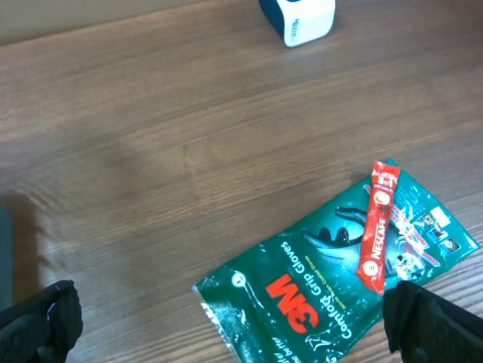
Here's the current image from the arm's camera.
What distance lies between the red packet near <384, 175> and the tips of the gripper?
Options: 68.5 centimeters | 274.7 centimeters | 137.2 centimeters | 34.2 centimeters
34.2 centimeters
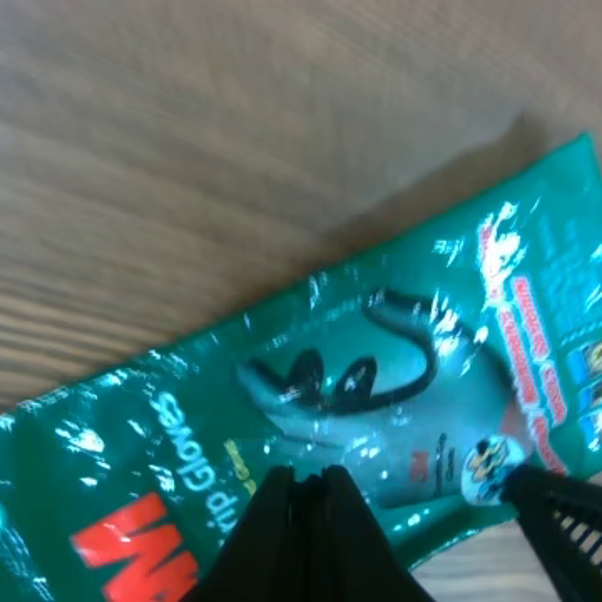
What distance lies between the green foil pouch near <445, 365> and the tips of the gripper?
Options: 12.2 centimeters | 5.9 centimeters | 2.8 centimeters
12.2 centimeters
